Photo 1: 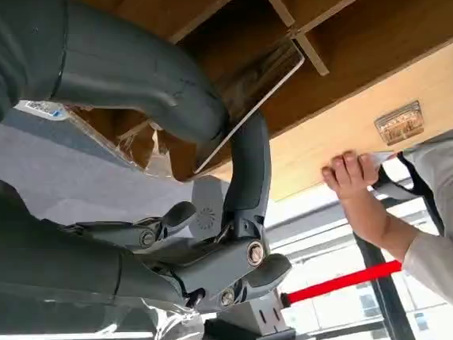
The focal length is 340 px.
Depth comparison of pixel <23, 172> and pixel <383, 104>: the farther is pixel <23, 172>.
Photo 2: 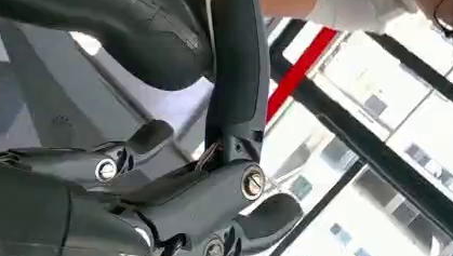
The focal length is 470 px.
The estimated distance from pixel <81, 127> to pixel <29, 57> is 304 mm.
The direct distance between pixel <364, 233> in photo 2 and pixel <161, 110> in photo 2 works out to 1803 mm.
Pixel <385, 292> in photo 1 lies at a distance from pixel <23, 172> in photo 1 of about 2969 mm.
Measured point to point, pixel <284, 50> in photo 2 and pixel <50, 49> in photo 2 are 2560 mm apart.
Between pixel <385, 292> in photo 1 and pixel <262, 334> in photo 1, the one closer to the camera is pixel <262, 334> in photo 1.
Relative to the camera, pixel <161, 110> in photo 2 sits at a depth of 3153 mm.
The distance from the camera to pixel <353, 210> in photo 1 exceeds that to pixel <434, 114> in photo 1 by 247 mm.
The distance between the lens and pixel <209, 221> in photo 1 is 1386 mm.
